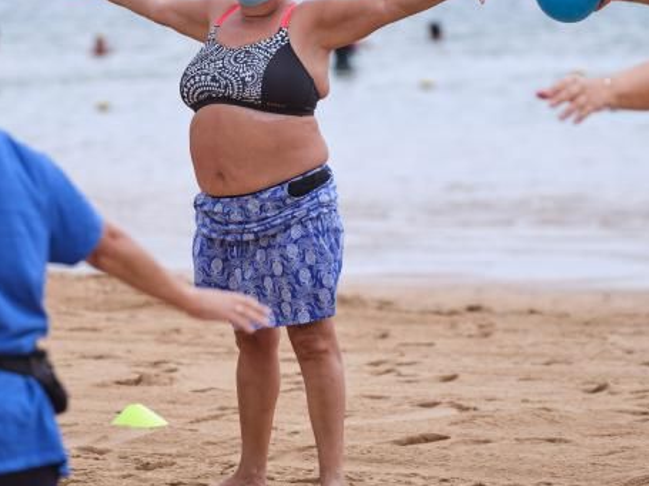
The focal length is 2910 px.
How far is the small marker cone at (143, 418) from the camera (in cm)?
1243.6
